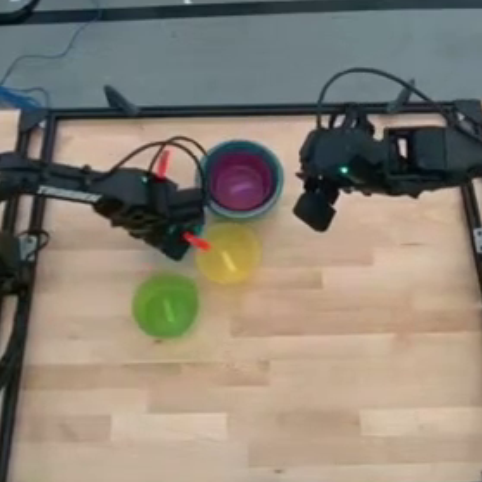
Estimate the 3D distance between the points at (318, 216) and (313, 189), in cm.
4.6
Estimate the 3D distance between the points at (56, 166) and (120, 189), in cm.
9.5
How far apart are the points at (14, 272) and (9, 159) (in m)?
0.291
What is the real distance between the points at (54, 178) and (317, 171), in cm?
35.2
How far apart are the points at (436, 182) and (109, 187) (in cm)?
44.2
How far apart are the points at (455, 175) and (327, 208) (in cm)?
19.9
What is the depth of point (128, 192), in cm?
79.8
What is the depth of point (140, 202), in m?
0.801
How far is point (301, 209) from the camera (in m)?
0.790
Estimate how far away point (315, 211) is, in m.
0.794
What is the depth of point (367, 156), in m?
0.683
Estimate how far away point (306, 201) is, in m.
0.793
